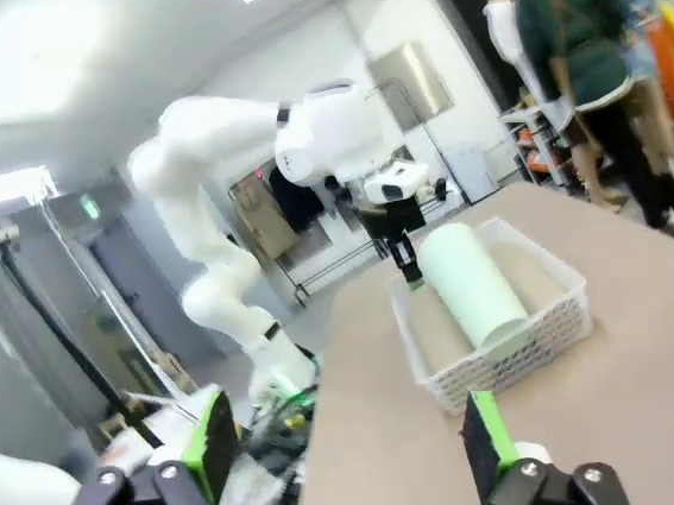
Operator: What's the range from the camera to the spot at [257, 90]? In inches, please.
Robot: 157.8
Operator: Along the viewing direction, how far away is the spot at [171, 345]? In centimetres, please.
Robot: 500.7
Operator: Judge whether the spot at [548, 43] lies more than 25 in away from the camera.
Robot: yep
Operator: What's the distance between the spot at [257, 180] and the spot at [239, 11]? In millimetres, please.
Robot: 1664
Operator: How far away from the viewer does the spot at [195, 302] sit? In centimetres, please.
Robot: 93.6
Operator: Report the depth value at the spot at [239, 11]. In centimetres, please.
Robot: 296.9
